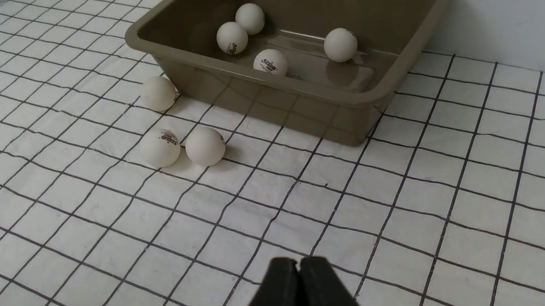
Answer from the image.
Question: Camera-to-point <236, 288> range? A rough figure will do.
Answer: roughly 416 mm

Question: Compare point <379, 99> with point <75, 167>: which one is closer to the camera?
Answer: point <379, 99>

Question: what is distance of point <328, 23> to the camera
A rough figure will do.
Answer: roughly 644 mm

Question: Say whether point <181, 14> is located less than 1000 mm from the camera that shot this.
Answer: yes

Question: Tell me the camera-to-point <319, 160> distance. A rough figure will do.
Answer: roughly 512 mm

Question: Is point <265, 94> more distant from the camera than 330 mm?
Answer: yes

